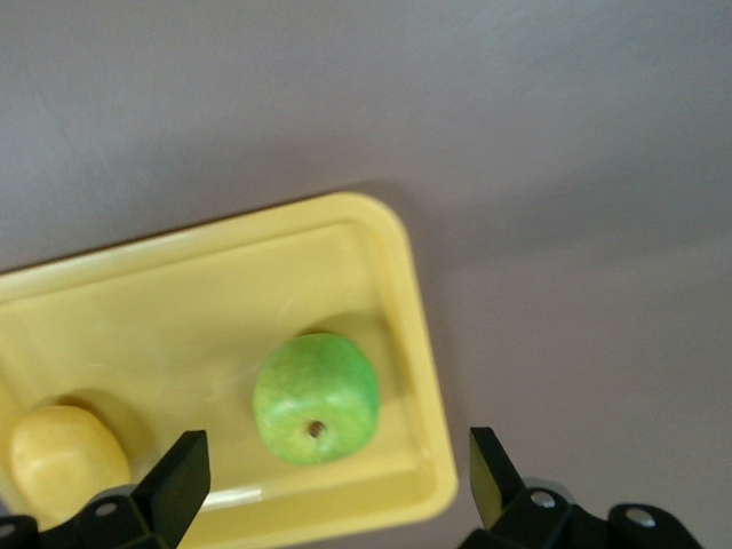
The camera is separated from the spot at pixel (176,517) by 124 mm.
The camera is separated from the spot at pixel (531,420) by 351 mm.
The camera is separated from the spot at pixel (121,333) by 313 mm.
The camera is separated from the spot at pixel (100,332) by 312 mm.
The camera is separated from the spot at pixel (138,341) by 316 mm.
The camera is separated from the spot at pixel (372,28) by 246 mm.
